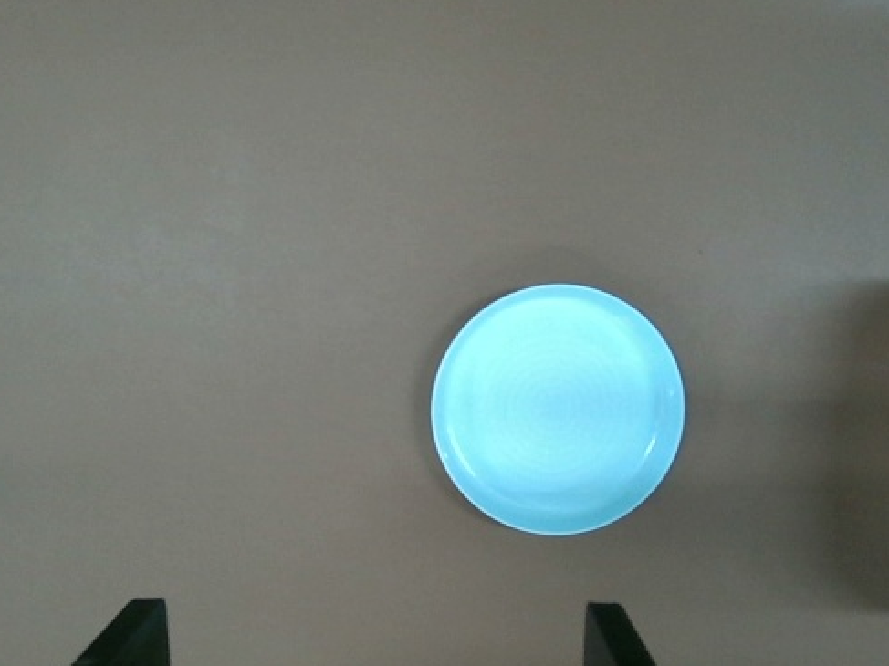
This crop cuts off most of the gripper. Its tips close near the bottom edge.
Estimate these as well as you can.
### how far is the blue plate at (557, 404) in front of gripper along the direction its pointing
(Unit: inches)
It's 14.7 inches.

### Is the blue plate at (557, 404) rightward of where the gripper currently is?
yes

